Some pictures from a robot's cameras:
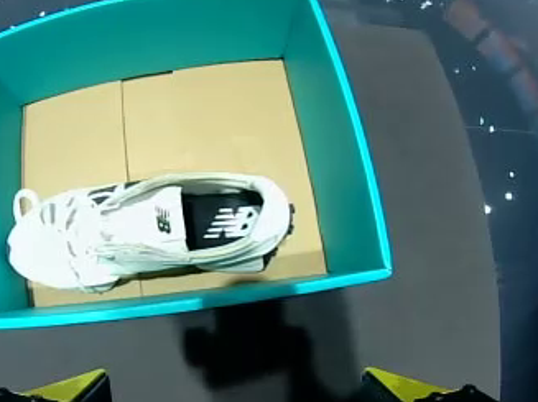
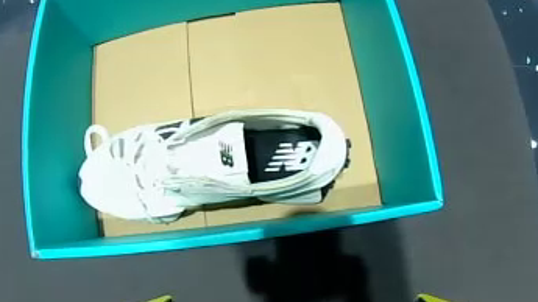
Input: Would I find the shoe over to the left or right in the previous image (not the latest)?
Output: Left.
